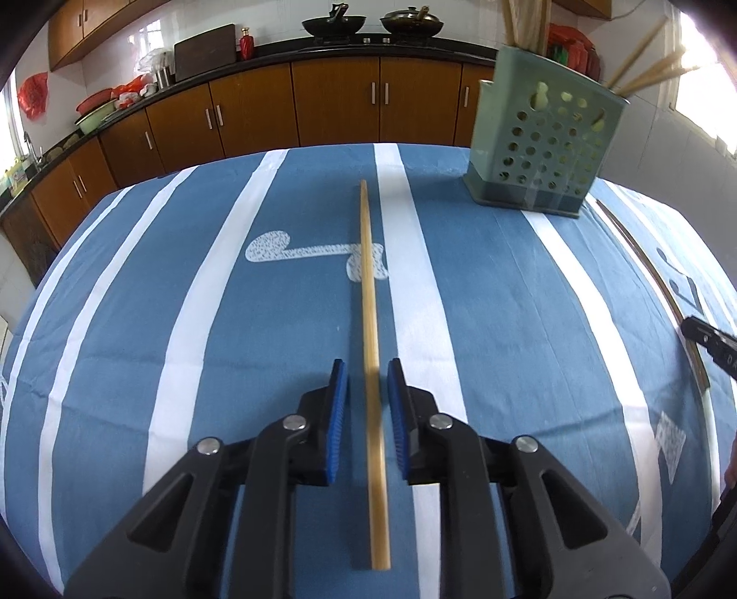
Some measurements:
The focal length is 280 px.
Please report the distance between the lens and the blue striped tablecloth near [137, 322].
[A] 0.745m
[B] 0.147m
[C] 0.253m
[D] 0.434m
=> B
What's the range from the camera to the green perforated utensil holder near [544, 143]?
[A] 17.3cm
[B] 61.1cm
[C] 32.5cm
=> A
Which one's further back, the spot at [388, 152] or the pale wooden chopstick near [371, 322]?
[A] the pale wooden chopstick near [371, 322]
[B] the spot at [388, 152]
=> B
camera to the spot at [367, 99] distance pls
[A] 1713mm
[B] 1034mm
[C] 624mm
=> B
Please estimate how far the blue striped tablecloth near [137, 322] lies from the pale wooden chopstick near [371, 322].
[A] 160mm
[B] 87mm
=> A
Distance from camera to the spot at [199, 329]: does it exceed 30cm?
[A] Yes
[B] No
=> B
